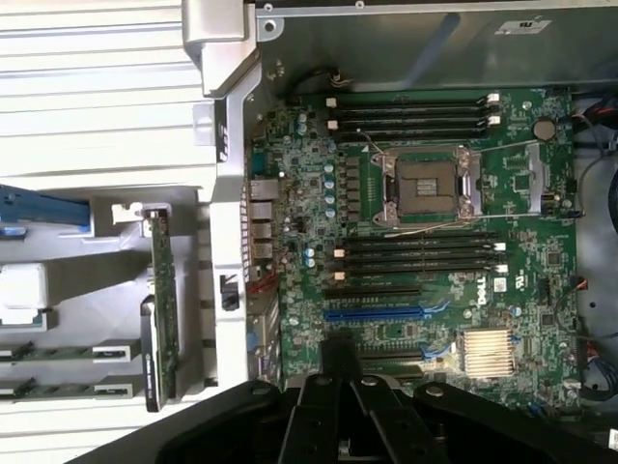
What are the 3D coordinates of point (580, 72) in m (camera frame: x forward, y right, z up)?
(0.326, 0.236, 0.141)

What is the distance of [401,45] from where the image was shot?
26.5 centimetres

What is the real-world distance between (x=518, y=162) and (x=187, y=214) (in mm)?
320

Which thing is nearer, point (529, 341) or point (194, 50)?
point (194, 50)

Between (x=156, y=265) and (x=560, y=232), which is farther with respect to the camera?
(x=560, y=232)

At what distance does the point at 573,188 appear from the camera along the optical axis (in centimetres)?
35.3

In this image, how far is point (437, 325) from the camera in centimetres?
35.8

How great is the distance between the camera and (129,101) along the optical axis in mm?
376

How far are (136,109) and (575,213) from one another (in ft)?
1.414

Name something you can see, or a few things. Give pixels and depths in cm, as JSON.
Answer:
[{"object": "bracket", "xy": [128, 214], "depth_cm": 25.4}, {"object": "processor socket", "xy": [429, 185], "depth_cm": 35.5}]

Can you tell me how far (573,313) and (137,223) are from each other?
0.428m

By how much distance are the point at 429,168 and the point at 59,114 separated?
36.9 cm

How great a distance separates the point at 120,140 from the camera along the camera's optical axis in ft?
1.237

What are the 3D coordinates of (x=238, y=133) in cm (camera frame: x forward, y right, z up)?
(22.2, -4.1, 6.0)

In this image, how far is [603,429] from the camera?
0.354 meters

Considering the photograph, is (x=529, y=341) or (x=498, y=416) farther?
(x=529, y=341)

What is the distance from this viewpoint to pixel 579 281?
34.8 centimetres

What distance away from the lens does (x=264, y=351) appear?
0.252 metres
